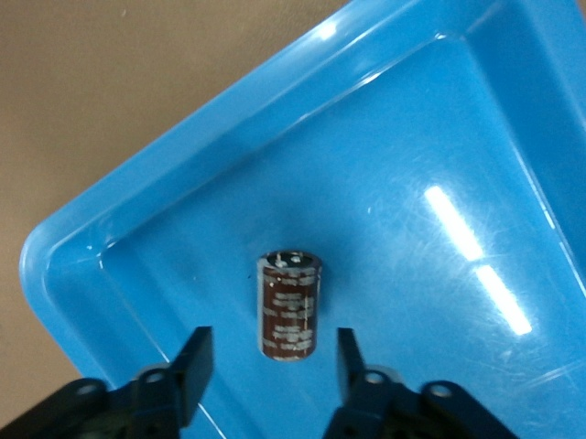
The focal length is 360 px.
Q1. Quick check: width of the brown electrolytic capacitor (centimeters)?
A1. 2.5 centimetres

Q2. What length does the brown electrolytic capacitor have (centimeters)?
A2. 4.9 centimetres

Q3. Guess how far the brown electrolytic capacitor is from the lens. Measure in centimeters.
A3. 15.2 centimetres

